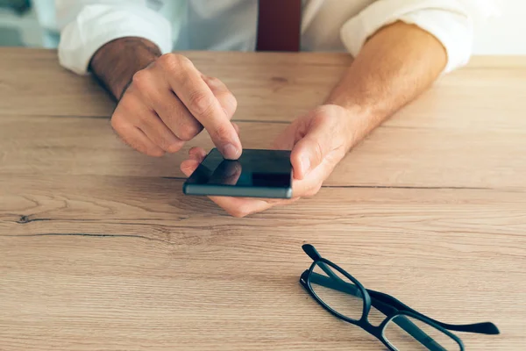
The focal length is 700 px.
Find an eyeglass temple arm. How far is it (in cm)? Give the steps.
Pixel: (397, 304)
Opposite edges: (311, 276), (499, 333)
Apparent size = √((499 − 311)² + (333 − 276)²) = 196 px
Physical size ≈ 12.6 cm
Distance from the camera = focal length × physical size ÷ apparent size = 700 × 12.6 ÷ 196 = 45.0 cm
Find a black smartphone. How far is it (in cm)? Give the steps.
Pixel: (243, 175)
Opposite edges: (187, 179), (291, 172)
Apparent size = √((291 − 187)² + (179 − 172)²) = 104 px
Physical size ≈ 6.9 cm
Distance from the camera = focal length × physical size ÷ apparent size = 700 × 6.9 ÷ 104 = 46.4 cm
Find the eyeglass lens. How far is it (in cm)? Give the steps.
Pixel: (337, 291)
Opposite edges: (313, 268), (361, 315)
Apparent size = √((361 − 313)² + (315 − 268)²) = 67 px
Physical size ≈ 4.4 cm
Distance from the camera = focal length × physical size ÷ apparent size = 700 × 4.4 ÷ 67 = 46.0 cm
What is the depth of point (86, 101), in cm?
66.6
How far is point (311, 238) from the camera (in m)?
0.50
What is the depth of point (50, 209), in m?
0.53
